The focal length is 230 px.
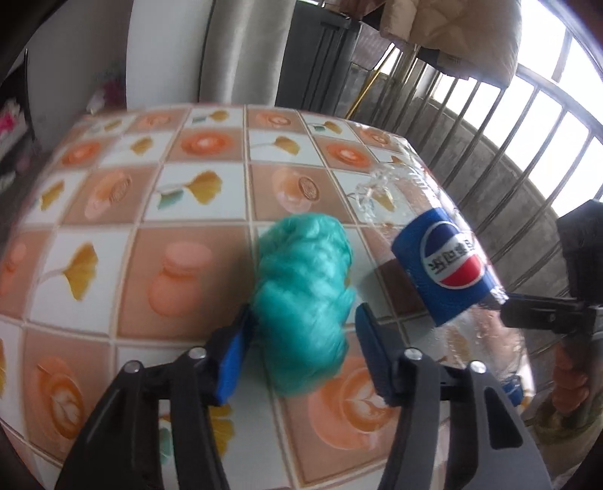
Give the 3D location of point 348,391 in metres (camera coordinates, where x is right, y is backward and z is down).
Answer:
(0.029, -0.122, 0.085)

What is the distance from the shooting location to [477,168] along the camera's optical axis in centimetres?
78.7

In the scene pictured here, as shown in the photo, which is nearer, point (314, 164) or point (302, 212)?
point (302, 212)

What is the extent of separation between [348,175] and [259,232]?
0.155 metres

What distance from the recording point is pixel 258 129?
30.2 cm

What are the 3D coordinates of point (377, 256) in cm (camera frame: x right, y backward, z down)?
(6.8, -20.0, 0.3)

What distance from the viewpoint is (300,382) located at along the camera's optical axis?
0.316 ft

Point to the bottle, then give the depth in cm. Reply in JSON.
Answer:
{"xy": [445, 264], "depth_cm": 13.8}

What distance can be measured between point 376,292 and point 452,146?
116.5 centimetres

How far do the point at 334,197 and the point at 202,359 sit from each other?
0.205 meters

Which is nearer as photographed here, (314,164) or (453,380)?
(453,380)

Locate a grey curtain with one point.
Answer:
[241, 49]

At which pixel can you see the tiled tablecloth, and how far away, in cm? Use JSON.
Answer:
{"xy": [150, 225], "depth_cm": 15.8}

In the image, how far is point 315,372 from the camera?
93mm

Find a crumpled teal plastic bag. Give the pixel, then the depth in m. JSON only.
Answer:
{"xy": [305, 301], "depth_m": 0.098}

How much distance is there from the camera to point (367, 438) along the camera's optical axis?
103 mm

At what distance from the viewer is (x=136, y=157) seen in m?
0.206

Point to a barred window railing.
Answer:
(525, 172)

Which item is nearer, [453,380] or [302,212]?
[453,380]

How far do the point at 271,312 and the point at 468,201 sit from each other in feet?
3.639

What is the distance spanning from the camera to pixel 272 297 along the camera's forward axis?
99mm

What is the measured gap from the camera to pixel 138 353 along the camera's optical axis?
10.2 cm
